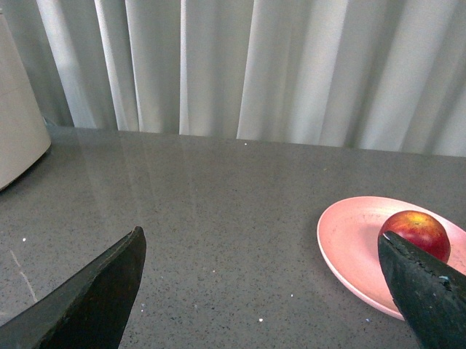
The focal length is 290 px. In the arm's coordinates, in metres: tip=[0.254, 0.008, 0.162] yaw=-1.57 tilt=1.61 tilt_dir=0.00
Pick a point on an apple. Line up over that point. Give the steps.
Apple: at (418, 227)
Going straight down, the gripper lands: below the image
Error right in the image ~ 0.227 m
Error up in the image ~ 0.206 m
Image right, in the arm's axes = (cos(yaw), sin(yaw)) = (cos(-1.57), sin(-1.57)) = (0.001, -1.000)
Image up, in the arm's axes = (-sin(yaw), cos(yaw)) = (1.000, 0.001)
Move = error right * image right + error up * image up = 0.227 * (0.001, -1.000) + 0.206 * (1.000, 0.001) = (0.206, -0.227) m
Goal = tip + move = (0.254, 0.008) + (0.206, -0.227) = (0.460, -0.219) m
Length of the move = sqrt(0.206**2 + (-0.227)**2) = 0.307 m
Lined up before the move (within 0.02 m)? 0.307 >= 0.02, so no
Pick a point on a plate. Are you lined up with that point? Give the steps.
Plate: at (348, 227)
Going straight down, the gripper lands: below the image
Error right in the image ~ 0.183 m
Error up in the image ~ 0.287 m
Image right, in the arm's axes = (cos(yaw), sin(yaw)) = (cos(-1.57), sin(-1.57)) = (0.001, -1.000)
Image up, in the arm's axes = (-sin(yaw), cos(yaw)) = (1.000, 0.001)
Move = error right * image right + error up * image up = 0.183 * (0.001, -1.000) + 0.287 * (1.000, 0.001) = (0.287, -0.183) m
Goal = tip + move = (0.254, 0.008) + (0.287, -0.183) = (0.541, -0.175) m
Length of the move = sqrt(0.287**2 + (-0.183)**2) = 0.340 m
Lined up (within 0.02 m)? 0.340 >= 0.02, so no
